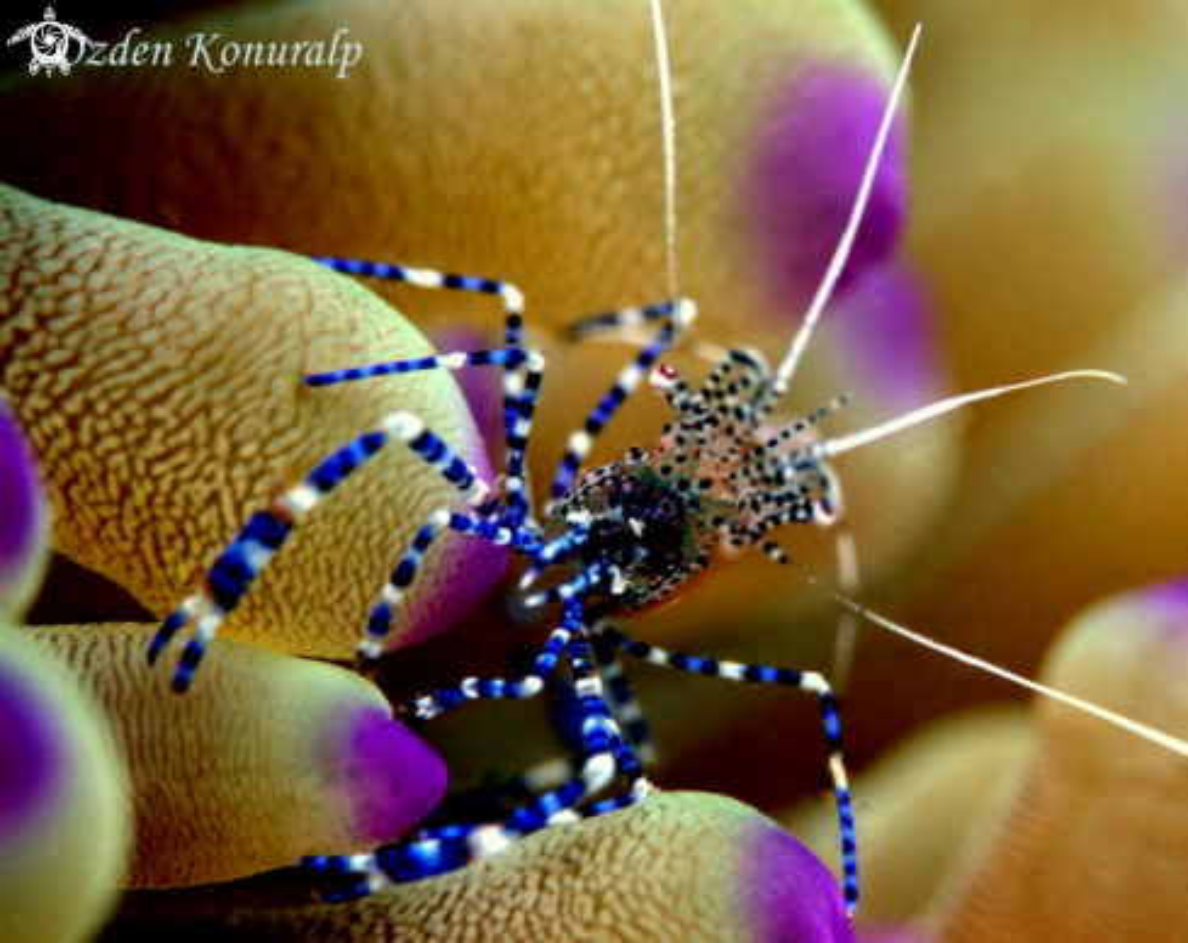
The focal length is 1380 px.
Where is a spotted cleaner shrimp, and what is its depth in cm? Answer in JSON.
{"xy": [581, 535], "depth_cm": 4.2}
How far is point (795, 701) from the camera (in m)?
0.041
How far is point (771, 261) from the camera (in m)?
0.039
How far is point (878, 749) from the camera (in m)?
0.041
